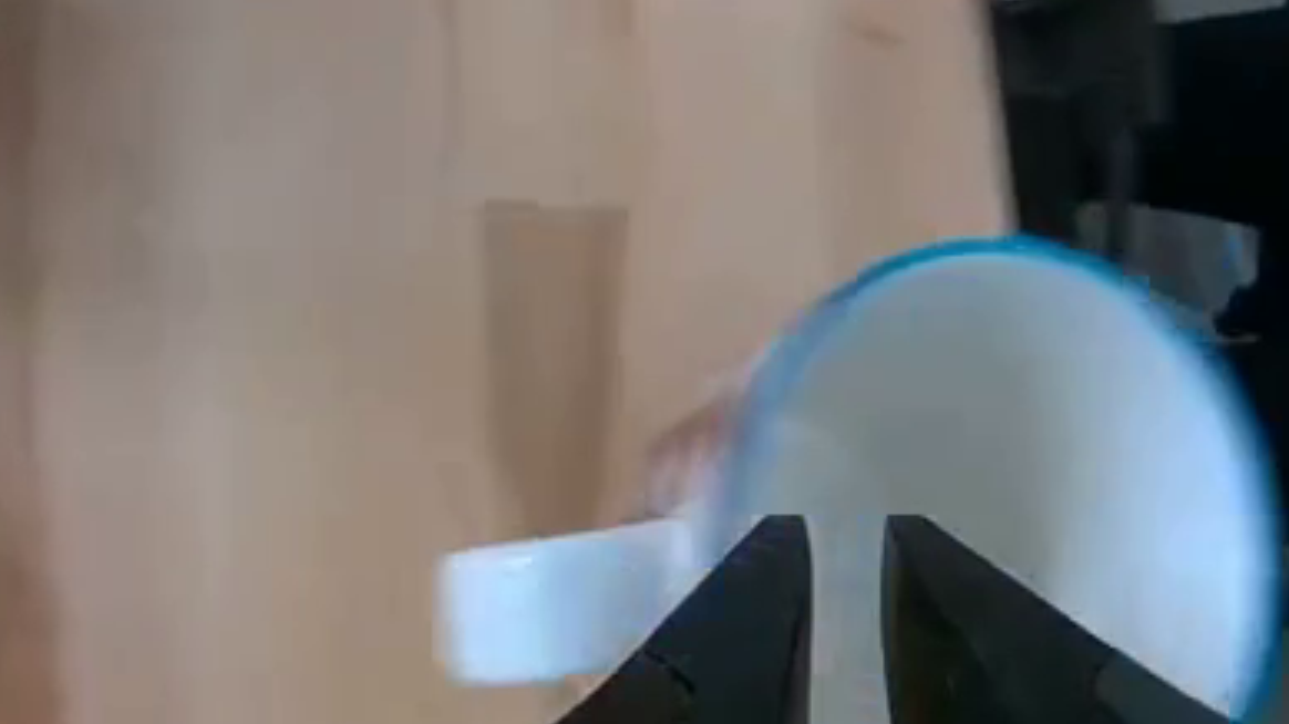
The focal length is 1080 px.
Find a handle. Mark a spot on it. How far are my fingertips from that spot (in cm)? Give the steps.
Where the fingertips would meet: at (858, 567), depth ≈ 11.0 cm
Handle: at (536, 606), depth ≈ 13.6 cm
Forward = object depth − fingertip depth = 13.6 − 11.0 = 2.6 cm
Right of the fingertips ≈ -3.8 cm
Down from the fingertips ≈ 1.0 cm
Total distance = √(forward² + right² + down²) = √(2.6² + (-3.8)² + 1.0²) = 4.7 cm
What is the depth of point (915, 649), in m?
0.087
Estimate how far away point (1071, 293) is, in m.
0.157
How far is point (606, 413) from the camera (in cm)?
23.6
